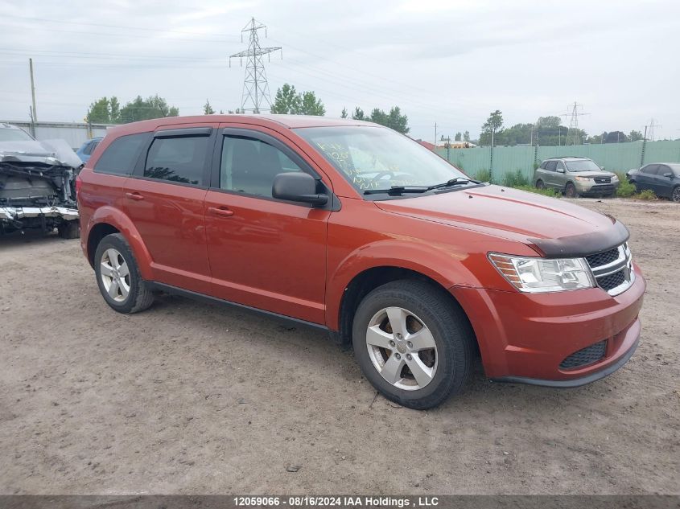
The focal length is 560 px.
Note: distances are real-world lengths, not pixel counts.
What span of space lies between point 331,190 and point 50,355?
270 centimetres

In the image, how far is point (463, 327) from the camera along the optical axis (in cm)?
324

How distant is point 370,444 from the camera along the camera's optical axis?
3119 mm

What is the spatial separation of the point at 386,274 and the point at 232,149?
65.1 inches

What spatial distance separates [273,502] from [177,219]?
264cm

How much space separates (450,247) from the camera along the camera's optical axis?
3193 millimetres

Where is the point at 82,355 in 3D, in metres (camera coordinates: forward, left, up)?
(4.46, 2.06, -0.81)

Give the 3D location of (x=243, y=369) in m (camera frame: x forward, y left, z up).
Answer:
(4.13, 0.72, -0.85)

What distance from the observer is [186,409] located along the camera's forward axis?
3.54 metres

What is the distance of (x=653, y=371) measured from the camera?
395cm

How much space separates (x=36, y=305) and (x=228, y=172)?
300 centimetres

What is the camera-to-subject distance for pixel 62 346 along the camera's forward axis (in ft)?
15.4

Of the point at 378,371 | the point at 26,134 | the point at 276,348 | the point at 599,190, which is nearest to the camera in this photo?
the point at 378,371

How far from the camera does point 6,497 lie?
2719 millimetres

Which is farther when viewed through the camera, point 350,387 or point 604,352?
point 350,387

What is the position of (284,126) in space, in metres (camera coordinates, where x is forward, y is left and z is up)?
(4.12, 0.41, 0.95)

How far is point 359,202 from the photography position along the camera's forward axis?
363cm

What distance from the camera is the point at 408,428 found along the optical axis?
3.28 metres

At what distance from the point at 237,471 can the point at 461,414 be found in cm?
140

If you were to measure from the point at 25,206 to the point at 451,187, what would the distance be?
7.56 m

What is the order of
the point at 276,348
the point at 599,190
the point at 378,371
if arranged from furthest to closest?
the point at 599,190
the point at 276,348
the point at 378,371

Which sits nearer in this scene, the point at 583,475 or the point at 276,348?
the point at 583,475
